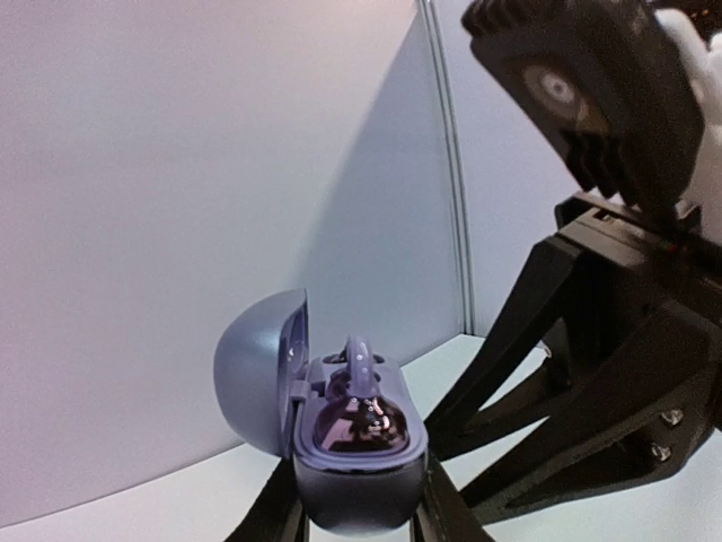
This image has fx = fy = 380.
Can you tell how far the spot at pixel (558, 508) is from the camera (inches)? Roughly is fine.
It's roughly 14 in from the lens.
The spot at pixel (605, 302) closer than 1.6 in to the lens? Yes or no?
no
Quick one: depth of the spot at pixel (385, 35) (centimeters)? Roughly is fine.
Roughly 78 cm.
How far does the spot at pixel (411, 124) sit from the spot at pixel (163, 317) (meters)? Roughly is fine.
Approximately 0.67 m.
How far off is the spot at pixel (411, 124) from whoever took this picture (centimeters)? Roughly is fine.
That's 85 cm.
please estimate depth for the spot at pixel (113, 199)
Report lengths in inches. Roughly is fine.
Estimated at 18 in.
